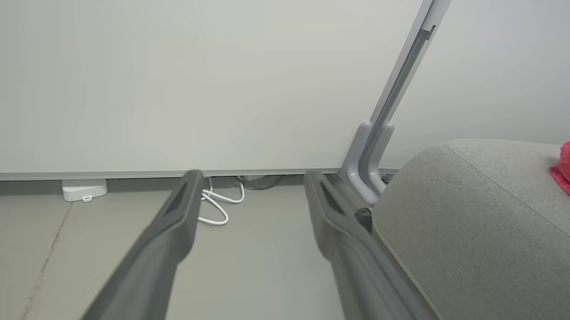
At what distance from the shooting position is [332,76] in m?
0.645

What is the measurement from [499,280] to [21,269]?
762mm

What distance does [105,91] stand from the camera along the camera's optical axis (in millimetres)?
489

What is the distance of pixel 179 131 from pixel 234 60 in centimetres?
19.8

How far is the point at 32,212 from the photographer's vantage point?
53.2 cm

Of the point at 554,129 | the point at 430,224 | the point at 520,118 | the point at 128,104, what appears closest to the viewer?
the point at 430,224

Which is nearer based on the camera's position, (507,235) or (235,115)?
(507,235)

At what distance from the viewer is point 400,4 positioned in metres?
0.596

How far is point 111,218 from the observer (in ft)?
1.905

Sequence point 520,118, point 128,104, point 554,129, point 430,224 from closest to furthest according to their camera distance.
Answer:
point 430,224 → point 128,104 → point 520,118 → point 554,129

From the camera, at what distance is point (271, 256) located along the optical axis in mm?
610

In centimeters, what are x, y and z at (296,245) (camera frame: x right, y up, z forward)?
(2.6, -20.5, 65.4)

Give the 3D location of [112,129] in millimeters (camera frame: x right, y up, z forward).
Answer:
(-359, 64, 534)

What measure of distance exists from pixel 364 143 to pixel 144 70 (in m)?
0.592

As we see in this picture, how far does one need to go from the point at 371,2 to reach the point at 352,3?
43 millimetres

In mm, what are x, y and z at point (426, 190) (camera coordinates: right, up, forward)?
(245, -52, 490)

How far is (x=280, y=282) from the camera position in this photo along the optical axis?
56.3 centimetres

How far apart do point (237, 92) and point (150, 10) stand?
0.720 feet

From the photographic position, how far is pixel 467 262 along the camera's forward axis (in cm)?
41.2

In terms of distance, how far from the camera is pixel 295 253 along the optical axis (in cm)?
63.6

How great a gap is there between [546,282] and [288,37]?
54.7 cm

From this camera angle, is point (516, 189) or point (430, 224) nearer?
point (516, 189)

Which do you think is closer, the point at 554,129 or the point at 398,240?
the point at 398,240
